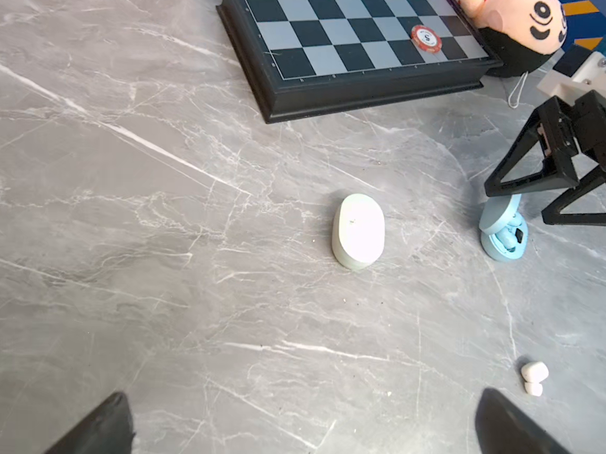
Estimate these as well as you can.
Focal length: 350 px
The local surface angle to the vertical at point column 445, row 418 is 90 deg.
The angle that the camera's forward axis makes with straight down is 30 deg.
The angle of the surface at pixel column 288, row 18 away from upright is 89 deg.
